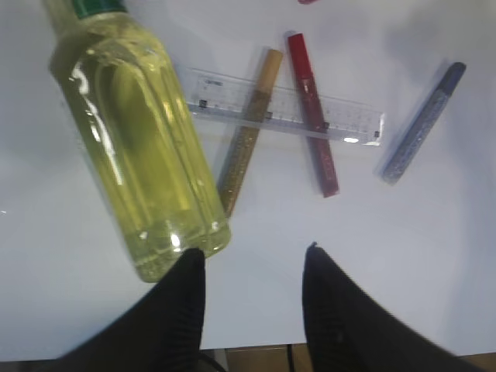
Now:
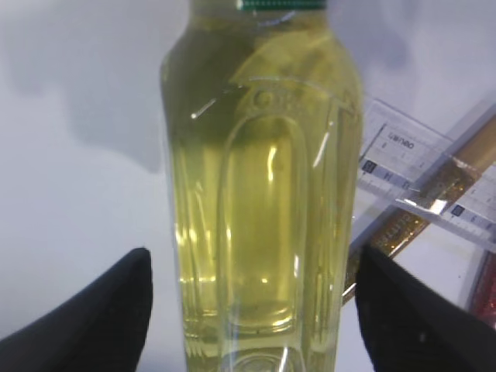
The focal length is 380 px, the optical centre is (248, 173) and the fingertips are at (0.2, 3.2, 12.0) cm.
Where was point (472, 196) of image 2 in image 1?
[273, 104]
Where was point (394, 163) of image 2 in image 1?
[216, 97]
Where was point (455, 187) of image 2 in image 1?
[260, 101]
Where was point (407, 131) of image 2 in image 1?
[214, 77]
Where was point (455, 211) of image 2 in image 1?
[268, 116]
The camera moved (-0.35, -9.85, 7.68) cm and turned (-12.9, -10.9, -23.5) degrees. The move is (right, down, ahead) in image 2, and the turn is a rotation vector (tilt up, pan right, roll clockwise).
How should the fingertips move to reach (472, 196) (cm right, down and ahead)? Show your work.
In image 1: (273, 104)
Lens distortion: small
Without the rotation = (273, 104) rotated by (12.9, 10.9, 23.5) degrees = (397, 41)
Shift in y = 41 - 196 = -155 px
Pixels from centre = 41 - 173 = -132 px
Depth = (focal length * move down - pixels from centre * move ahead) / shift = (380 * (-9.85) - (-132) * 7.68) / (-155) = (-3743 - (-1013.76)) / (-155) = -2729.24 / (-155) = 17.6 cm
Right of the camera = (x - centre x) * depth / focal length = (472 - 248) * 17.6 / 380 = 10.4 cm
Down from the camera = (y - centre y) * depth / focal length = (196 - 173) * 17.6 / 380 = 1.1 cm
Offset = (right, down, depth) - fingertips = (10.4, 1.1, 17.6) - (0.2, 3.2, 12.0) = (10.2, -2.1, 5.6) cm
Between the fingers? no
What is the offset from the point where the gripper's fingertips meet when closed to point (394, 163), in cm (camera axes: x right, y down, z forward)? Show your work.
In image 1: (216, 97)
Lens distortion: small
Without the rotation = (216, 97) rotated by (12.9, 10.9, 23.5) degrees = (342, 11)
Shift in y = 11 - 163 = -152 px
Pixels from centre = 11 - 173 = -162 px
Depth = (focal length * move down - pixels from centre * move ahead) / shift = (380 * (-9.85) - (-162) * 7.68) / (-152) = (-3743 - (-1244.16)) / (-152) = -2498.84 / (-152) = 16.4 cm
Right of the camera = (x - centre x) * depth / focal length = (394 - 248) * 16.4 / 380 = 6.3 cm
Down from the camera = (y - centre y) * depth / focal length = (163 - 173) * 16.4 / 380 = -0.4 cm
Offset = (right, down, depth) - fingertips = (6.3, -0.4, 16.4) - (0.2, 3.2, 12.0) = (6.1, -3.6, 4.4) cm
Between the fingers? no
